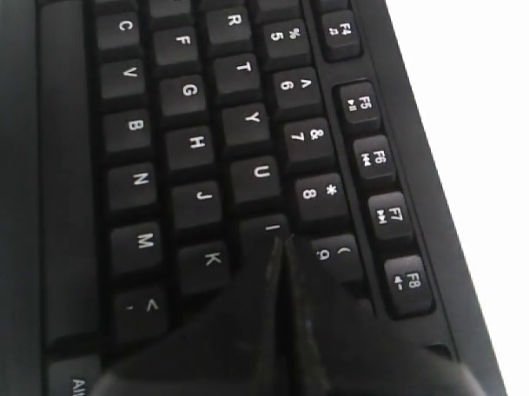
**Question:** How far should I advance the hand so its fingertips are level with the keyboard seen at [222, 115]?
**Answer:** 4 centimeters.

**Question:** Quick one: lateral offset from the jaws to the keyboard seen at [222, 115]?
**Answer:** Probably 2 centimeters to the left.

